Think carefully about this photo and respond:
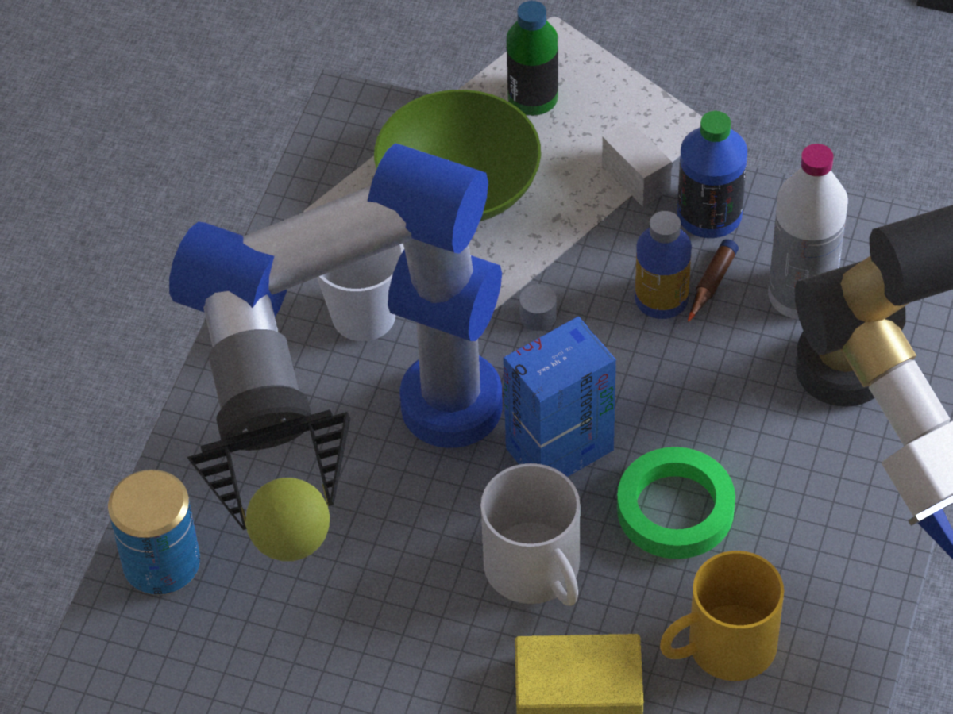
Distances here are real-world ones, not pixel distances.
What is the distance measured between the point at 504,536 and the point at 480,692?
0.551 ft

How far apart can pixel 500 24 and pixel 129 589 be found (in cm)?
181.4

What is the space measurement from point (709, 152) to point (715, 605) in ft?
1.545

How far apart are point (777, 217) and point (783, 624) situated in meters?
0.403

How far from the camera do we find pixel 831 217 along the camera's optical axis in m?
2.650

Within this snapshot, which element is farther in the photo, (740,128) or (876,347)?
(740,128)

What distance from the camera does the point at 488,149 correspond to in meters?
2.900

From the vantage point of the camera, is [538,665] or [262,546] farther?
[538,665]

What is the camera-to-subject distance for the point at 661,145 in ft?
9.540

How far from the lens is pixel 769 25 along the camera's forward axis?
4211mm

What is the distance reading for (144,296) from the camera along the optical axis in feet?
12.913

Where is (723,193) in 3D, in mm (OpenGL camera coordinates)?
(248, 165, -2778)

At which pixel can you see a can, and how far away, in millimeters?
(154, 531), 2514 millimeters

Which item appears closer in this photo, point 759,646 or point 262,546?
point 262,546

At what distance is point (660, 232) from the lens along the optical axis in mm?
2688

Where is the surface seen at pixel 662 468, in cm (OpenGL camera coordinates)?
(17.9, -10.7, -265.1)

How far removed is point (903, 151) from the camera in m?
4.057

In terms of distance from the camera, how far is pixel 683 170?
277.8cm
